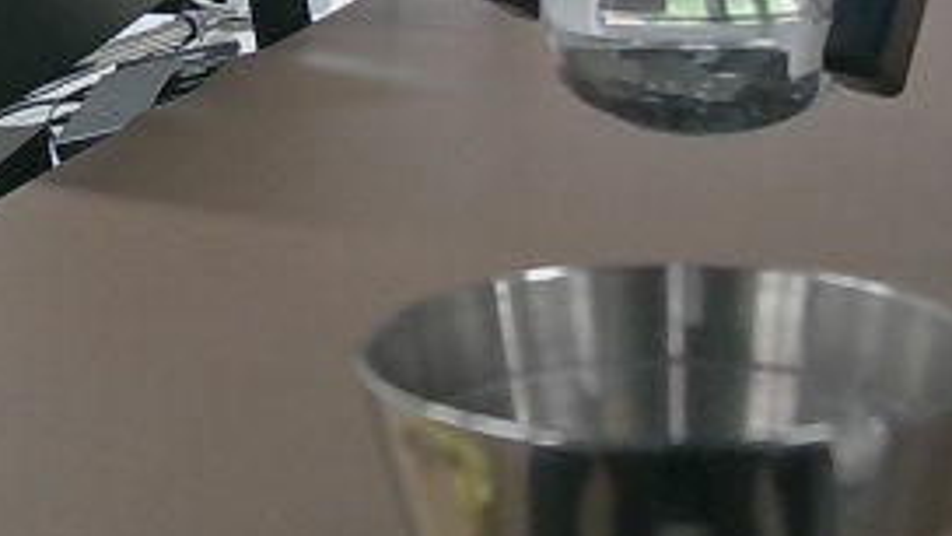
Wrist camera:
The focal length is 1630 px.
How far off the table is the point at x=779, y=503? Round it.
0.21 metres
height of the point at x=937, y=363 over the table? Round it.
0.20 metres
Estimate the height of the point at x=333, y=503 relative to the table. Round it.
0.00 metres
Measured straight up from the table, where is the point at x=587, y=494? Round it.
0.22 metres
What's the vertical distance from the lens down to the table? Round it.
0.31 metres
